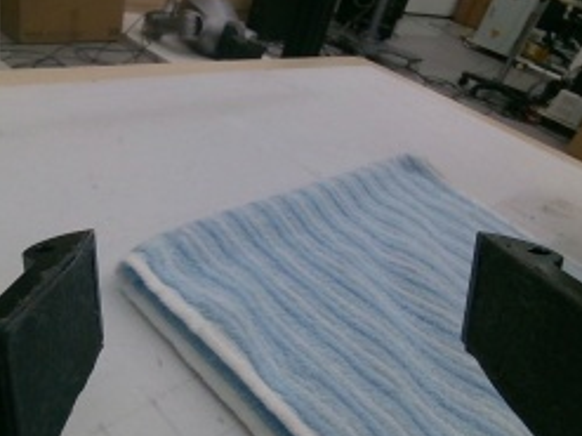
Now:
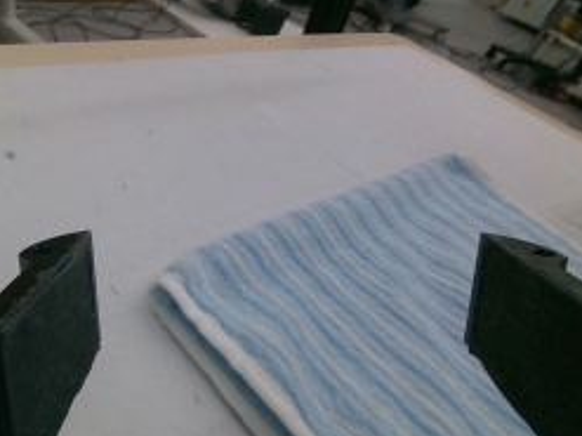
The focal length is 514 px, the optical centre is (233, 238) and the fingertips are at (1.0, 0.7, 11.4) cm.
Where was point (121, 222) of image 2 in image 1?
[92, 216]
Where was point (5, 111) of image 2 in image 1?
out of view
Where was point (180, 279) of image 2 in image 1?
[145, 258]
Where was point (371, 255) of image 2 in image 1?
[326, 239]
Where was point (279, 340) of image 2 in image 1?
[235, 308]
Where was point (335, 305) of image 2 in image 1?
[291, 280]
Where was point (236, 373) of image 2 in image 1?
[194, 335]
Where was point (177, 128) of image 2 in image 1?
[147, 138]
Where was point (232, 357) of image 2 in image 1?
[190, 321]
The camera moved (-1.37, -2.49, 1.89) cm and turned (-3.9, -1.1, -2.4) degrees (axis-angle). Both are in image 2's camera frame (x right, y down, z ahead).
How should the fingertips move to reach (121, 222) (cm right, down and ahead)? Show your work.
Same point in image 1: (92, 216)
Lens distortion: small
Corrected for the turn = (92, 216) rotated by (3.9, 1.1, 2.4) degrees = (104, 175)
Shift in y = 175 − 222 = -47 px
Pixels from centre = 175 − 238 = -63 px
Depth = (focal length × move down − pixels from centre × move ahead) / shift = (514 × (-2.49) − (-63) × 1.89) / (-47) = (-1279.86 − (-119.07)) / (-47) = -1160.79 / (-47) = 24.7 cm
Right of the camera = (x − centre x) × depth / focal length = (121 − 233) × 24.7 / 514 = -5.4 cm
Down from the camera = (y − centre y) × depth / focal length = (222 − 238) × 24.7 / 514 = -0.8 cm
From the fingertips = (right, down, depth) − fingertips = (-5.4, -0.8, 24.7) − (1.0, 0.7, 11.4) = (-6.4, -1.5, 13.3) cm
Between the fingers? no
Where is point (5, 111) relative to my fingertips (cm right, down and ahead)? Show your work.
Same point in image 1: out of view, so can't triangulate
Depth ≈ 28.5 cm
Right of the camera = (x − centre x) × depth / focal length = (5 − 233) × 28.5 / 514 = -12.6 cm
Down from the camera = (y − centre y) × depth / focal length = (111 − 238) × 28.5 / 514 = -7.0 cm
From the fingertips = (right, down, depth) − fingertips = (-12.6, -7.0, 28.5) − (1.0, 0.7, 11.4) = (-13.6, -7.7, 17.1) cm
Between the fingers? no
